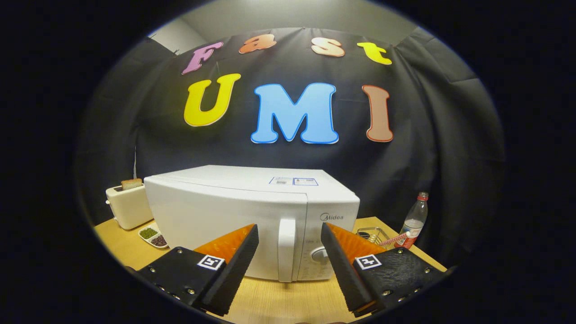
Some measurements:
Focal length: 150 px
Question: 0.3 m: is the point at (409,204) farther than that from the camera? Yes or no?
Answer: yes

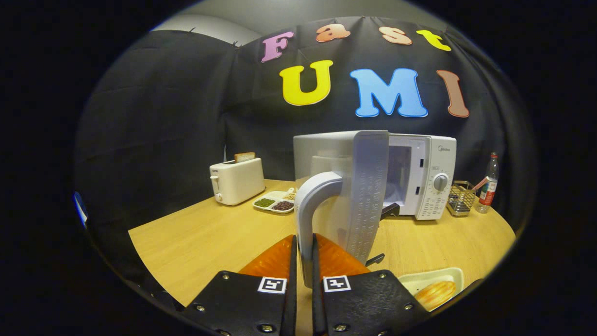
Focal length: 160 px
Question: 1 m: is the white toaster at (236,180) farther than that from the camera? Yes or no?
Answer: no

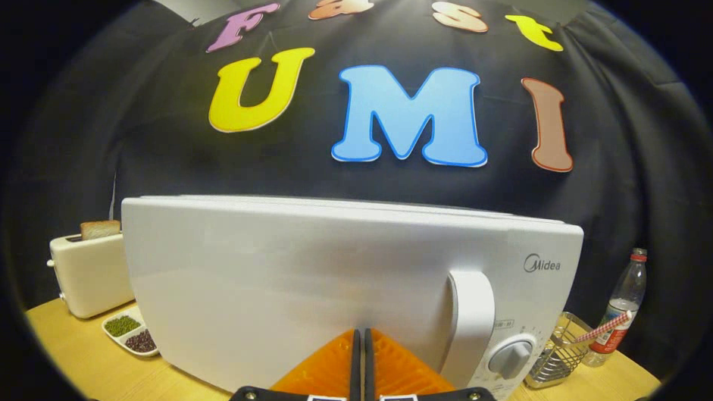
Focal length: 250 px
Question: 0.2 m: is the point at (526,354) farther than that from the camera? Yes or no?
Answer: no

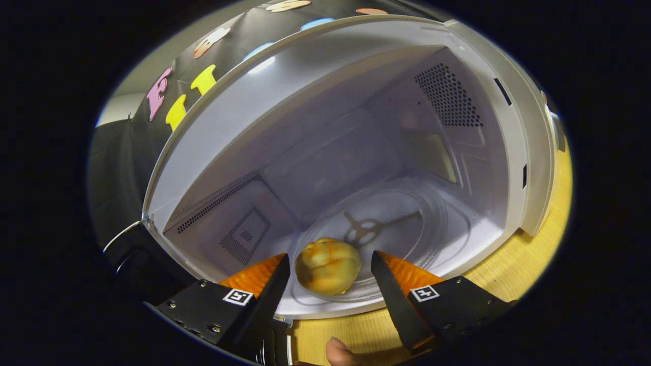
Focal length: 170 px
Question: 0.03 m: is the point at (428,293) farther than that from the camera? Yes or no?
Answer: yes

